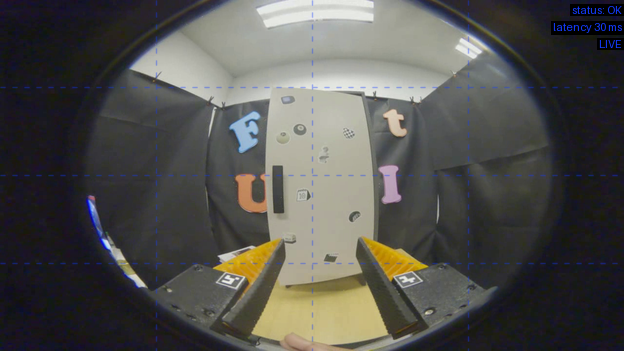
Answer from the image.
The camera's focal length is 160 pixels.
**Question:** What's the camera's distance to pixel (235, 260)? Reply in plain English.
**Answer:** The distance between the lens and pixel (235, 260) is 9.7 centimetres.

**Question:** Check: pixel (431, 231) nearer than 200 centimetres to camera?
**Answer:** Yes

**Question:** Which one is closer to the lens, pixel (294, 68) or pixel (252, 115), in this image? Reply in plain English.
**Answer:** Measured from the camera, the closer of pixel (294, 68) and pixel (252, 115) is pixel (252, 115).

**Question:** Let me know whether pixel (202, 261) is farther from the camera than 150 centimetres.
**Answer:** No

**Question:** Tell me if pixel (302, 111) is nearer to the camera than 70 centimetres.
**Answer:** Yes

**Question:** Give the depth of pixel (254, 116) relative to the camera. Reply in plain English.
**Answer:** From the lens, pixel (254, 116) is about 105.4 centimetres away.

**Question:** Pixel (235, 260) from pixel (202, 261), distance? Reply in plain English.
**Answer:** As the crow flies, pixel (235, 260) to pixel (202, 261) is 118.7 centimetres.

